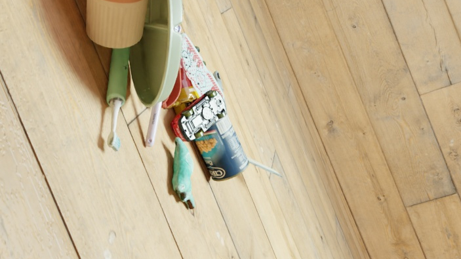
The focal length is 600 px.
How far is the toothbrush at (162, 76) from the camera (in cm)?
88.9
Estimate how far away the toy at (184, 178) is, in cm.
92.8
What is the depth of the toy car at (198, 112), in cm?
101.8
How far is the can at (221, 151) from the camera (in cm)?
108.8
